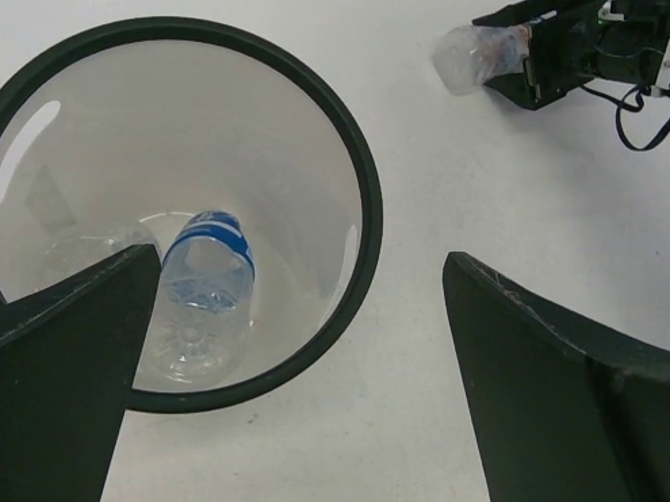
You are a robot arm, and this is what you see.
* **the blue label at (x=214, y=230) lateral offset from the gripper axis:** Left 7.1 centimeters
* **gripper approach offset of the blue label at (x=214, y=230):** 14.2 centimeters
